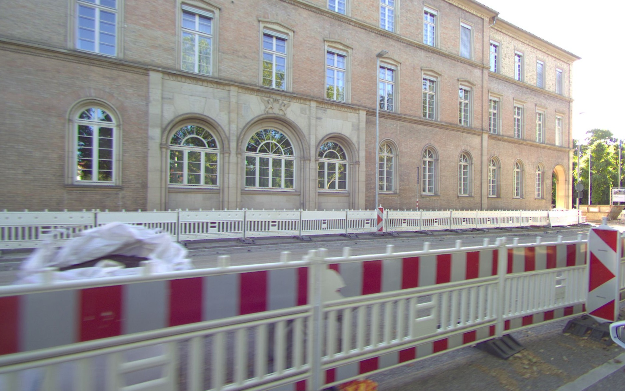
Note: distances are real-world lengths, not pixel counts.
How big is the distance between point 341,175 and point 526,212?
41.7ft

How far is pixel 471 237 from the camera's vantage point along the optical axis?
14493 millimetres

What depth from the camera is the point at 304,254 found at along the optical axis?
903 centimetres

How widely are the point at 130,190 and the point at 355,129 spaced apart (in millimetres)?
10322

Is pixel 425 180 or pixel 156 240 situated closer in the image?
pixel 156 240

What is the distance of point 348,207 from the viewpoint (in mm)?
13422

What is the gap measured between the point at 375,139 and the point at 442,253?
8.55 meters

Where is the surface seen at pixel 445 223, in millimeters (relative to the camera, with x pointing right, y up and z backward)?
(6706, -1258, -16488)

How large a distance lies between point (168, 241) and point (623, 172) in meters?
64.6

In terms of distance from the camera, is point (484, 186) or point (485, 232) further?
point (484, 186)

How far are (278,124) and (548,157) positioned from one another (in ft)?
78.5

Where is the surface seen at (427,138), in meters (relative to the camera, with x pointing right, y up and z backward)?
(6.58, 3.31, -18.78)

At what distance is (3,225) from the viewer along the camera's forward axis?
8.17m

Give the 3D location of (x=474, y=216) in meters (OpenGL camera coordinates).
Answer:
(8.82, -0.99, -17.74)

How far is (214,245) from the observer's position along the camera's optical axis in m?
10.1

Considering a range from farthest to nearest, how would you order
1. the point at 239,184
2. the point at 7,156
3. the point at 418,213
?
the point at 418,213
the point at 239,184
the point at 7,156

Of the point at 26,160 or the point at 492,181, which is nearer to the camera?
the point at 26,160

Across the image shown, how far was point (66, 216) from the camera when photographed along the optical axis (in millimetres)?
8770

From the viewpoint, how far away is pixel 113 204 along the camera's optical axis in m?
11.1

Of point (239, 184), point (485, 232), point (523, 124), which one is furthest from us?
point (523, 124)

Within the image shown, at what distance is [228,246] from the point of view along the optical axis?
10.2 meters

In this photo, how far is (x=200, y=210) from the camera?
10.5m

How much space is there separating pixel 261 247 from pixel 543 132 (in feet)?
86.4
